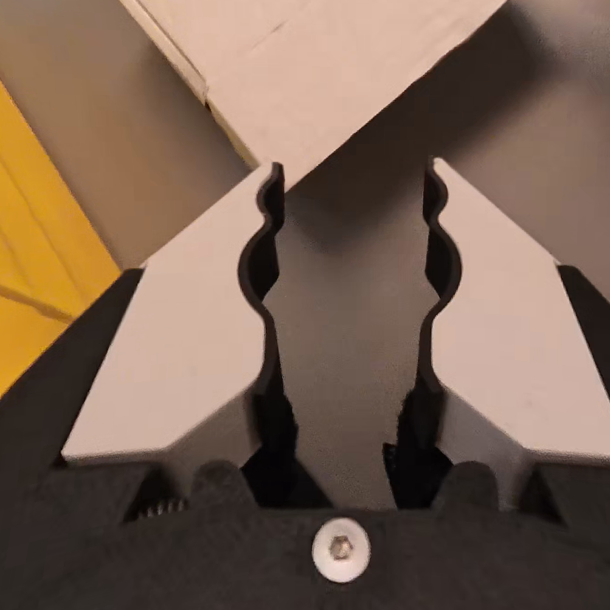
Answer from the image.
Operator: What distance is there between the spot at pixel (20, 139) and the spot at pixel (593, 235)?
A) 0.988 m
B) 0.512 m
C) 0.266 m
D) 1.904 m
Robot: C
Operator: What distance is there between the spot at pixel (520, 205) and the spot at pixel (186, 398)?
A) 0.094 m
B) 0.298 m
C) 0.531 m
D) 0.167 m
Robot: D
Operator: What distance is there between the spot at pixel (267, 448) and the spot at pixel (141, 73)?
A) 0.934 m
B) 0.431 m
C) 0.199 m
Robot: C
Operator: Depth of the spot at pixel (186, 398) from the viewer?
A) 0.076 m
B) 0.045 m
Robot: A
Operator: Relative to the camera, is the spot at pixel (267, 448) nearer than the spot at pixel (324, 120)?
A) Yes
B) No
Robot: B
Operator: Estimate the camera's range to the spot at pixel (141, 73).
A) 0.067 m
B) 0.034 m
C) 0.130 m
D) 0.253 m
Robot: D
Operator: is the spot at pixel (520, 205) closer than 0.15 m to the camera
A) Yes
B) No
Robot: B
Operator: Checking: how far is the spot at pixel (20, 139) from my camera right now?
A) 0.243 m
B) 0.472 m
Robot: A
